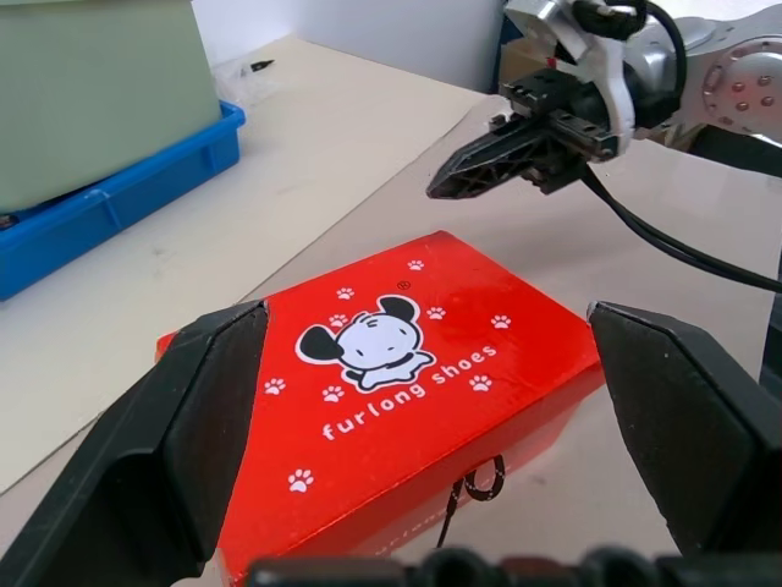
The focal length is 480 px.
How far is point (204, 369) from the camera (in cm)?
7.0
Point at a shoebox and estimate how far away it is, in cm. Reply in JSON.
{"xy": [417, 363], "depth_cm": 26.1}
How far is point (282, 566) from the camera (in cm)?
4.6
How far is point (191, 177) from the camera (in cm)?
49.5
